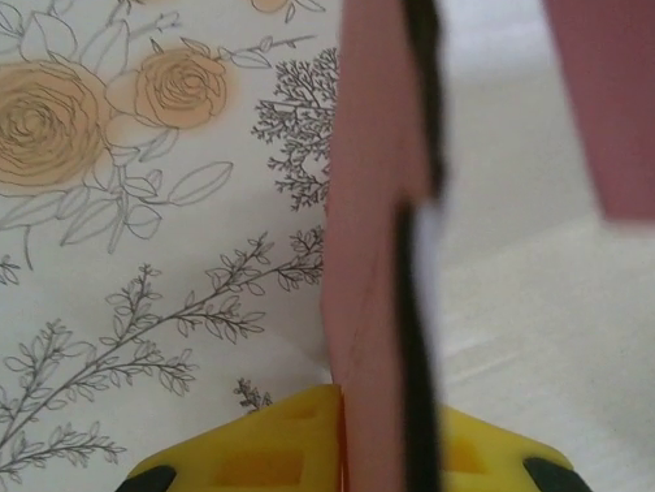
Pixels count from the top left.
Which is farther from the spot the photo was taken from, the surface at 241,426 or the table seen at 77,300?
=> Farther: the table seen at 77,300
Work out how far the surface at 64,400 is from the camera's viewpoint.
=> The camera is 13.0 cm from the surface at 64,400.
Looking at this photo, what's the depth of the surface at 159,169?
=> Around 14.4 cm.
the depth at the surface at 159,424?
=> Roughly 13.2 cm from the viewpoint.
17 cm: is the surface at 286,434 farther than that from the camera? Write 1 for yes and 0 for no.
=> 0
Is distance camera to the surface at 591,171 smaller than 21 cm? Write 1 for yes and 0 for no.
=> 1
